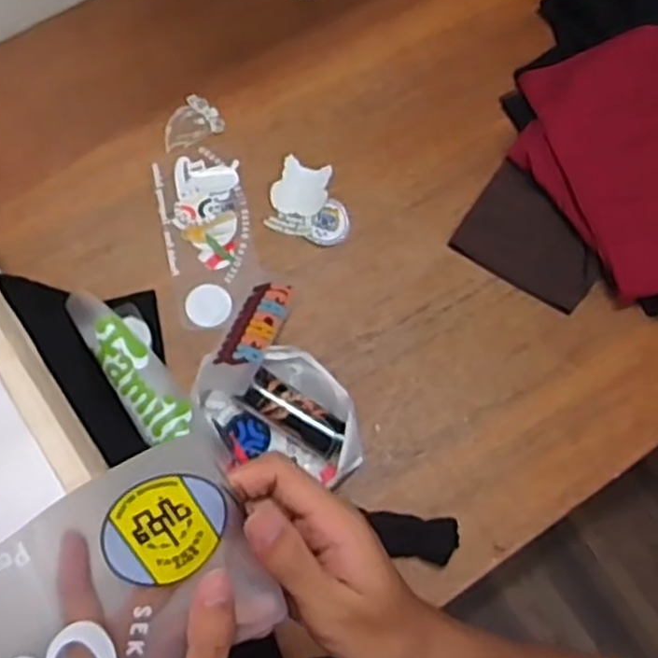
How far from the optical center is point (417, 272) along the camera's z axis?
3.014 feet

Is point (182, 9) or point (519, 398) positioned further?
point (182, 9)

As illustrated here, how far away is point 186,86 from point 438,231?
380mm

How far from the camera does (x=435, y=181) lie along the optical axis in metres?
0.968

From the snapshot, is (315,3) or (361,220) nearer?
(361,220)

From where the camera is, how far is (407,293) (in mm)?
911

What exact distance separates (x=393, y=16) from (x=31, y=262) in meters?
0.585

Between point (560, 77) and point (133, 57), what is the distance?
0.559m

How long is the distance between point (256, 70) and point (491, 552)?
664 millimetres

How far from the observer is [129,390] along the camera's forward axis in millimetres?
792

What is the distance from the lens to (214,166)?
95.4cm

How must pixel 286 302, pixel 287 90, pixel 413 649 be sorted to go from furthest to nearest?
pixel 287 90
pixel 286 302
pixel 413 649

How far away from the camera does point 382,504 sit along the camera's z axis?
831mm

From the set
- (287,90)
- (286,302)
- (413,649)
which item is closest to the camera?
(413,649)

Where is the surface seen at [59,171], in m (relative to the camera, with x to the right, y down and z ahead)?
(-0.340, -0.199, 0.946)

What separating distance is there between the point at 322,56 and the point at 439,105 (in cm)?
16.8

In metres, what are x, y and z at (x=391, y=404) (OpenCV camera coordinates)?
(0.073, 0.088, 0.873)

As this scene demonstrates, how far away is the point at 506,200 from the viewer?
0.940 metres

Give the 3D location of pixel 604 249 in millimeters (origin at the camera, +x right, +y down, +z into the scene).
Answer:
(332, -95, 911)

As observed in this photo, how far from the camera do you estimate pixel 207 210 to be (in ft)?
3.067

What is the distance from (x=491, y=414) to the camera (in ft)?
2.908

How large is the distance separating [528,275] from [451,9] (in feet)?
1.318

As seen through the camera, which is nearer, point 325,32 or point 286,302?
point 286,302
